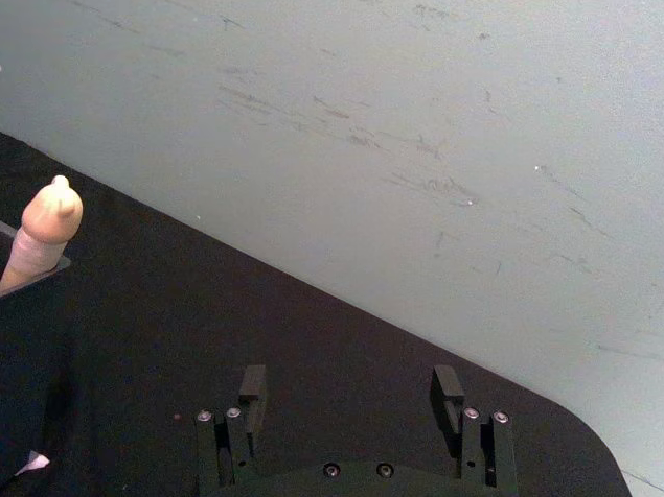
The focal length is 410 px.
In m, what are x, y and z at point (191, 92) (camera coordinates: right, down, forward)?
(-0.144, -0.161, 0.421)

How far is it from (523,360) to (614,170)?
203 mm

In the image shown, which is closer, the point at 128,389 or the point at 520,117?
the point at 128,389

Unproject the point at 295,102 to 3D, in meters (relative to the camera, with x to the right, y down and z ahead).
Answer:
(-0.035, -0.140, 0.395)

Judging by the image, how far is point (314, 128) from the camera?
39.9cm

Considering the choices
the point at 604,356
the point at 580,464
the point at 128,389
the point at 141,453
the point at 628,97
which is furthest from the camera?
the point at 604,356

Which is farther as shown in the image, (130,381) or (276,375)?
(276,375)

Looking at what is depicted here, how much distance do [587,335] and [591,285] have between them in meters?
0.054

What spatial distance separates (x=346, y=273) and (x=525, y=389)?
216 millimetres

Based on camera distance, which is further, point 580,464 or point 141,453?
point 580,464

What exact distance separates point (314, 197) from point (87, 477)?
0.292 meters

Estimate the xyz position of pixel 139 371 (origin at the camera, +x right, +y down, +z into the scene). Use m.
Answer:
(-0.138, 0.088, 0.293)

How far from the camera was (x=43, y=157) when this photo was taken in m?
0.482

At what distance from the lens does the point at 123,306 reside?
331mm

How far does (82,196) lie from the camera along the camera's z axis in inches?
17.14

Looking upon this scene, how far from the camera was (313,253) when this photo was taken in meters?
0.447

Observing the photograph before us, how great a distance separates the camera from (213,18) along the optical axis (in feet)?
1.274

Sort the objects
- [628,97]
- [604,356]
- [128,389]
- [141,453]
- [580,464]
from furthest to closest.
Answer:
[604,356]
[580,464]
[628,97]
[128,389]
[141,453]

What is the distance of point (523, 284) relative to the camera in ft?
1.294

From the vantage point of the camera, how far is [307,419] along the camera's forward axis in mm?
307

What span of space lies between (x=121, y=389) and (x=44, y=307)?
14.4 cm

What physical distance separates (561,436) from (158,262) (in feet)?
1.346

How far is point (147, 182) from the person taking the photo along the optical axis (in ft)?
1.559
